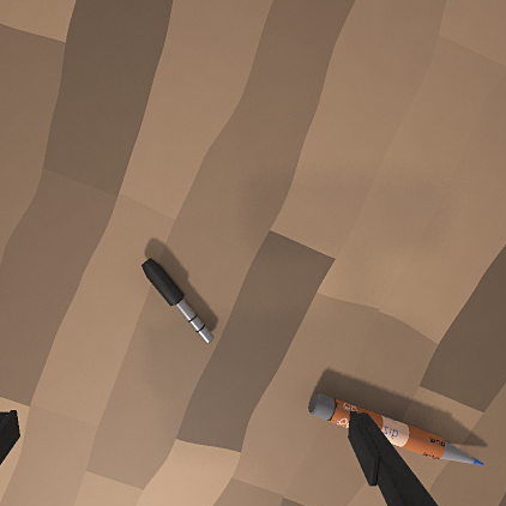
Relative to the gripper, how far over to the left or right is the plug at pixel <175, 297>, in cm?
1.4 cm to the left
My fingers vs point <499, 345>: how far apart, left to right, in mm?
170 mm to the right
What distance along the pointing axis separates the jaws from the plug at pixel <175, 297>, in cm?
about 12.9 cm
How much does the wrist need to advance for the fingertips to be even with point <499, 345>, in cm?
about 14.0 cm
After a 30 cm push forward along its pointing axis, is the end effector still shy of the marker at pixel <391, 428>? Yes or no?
no
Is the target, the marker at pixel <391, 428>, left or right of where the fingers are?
right
